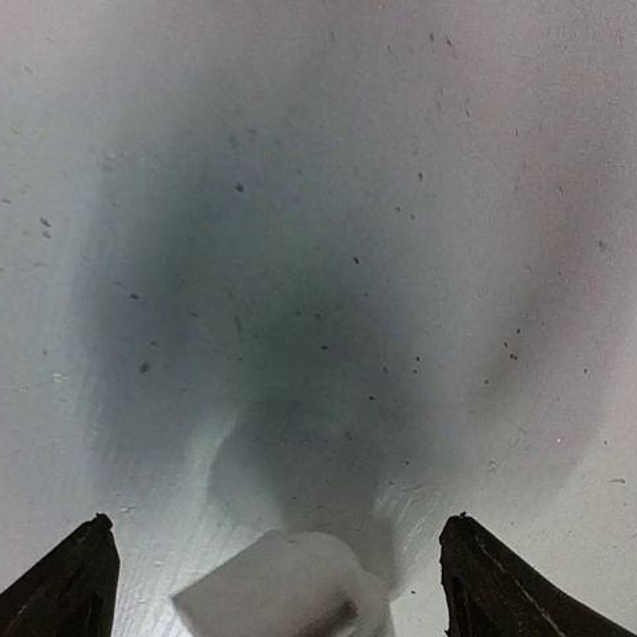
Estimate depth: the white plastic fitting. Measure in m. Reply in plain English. 0.105 meters.
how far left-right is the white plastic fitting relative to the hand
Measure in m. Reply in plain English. Just about 0.003 meters right.
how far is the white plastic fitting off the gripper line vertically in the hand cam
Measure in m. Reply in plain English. The white plastic fitting is 0.020 meters down.
